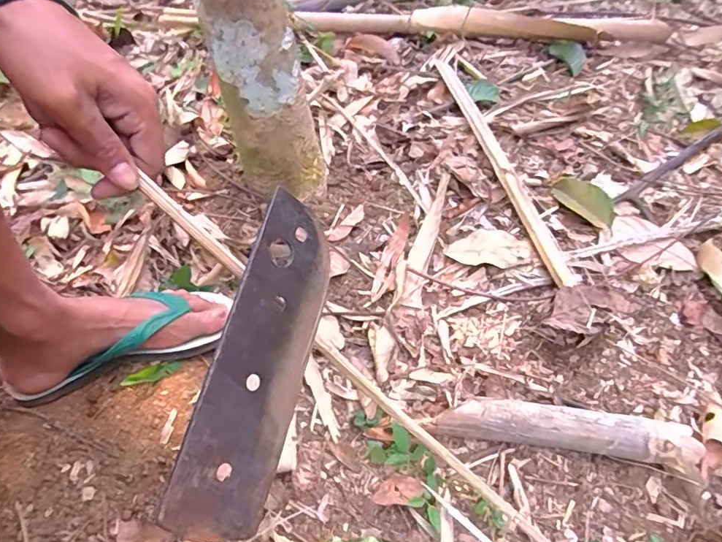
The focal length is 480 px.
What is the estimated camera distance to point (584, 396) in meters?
0.49

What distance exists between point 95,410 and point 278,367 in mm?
301

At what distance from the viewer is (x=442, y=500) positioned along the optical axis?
42.4 centimetres

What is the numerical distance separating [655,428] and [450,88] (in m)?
0.62

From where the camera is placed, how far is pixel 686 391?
483 millimetres

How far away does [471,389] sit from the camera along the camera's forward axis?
1.648 ft

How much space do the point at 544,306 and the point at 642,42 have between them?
23.69 inches

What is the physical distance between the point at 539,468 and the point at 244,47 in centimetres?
53.0

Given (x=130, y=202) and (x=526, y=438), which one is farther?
(x=130, y=202)

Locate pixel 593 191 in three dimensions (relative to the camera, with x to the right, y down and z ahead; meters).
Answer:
(0.318, -0.109, 0.650)

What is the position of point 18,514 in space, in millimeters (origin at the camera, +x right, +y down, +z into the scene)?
(-314, 224, 436)

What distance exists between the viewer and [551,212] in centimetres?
63.8

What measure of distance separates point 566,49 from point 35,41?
0.86 meters

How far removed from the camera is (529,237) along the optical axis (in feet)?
2.03

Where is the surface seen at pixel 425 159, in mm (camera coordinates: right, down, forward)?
(98, -170, 732)

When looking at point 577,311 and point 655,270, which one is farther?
point 655,270

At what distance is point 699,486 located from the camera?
415mm

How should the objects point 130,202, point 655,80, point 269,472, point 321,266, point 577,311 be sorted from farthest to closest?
point 655,80
point 130,202
point 577,311
point 321,266
point 269,472

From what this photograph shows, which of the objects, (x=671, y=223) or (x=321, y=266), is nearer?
(x=321, y=266)

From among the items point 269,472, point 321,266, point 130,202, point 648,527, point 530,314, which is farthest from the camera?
point 130,202

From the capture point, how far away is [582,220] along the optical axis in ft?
2.06

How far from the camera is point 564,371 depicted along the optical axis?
1.703 ft

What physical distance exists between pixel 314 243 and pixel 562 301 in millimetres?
321
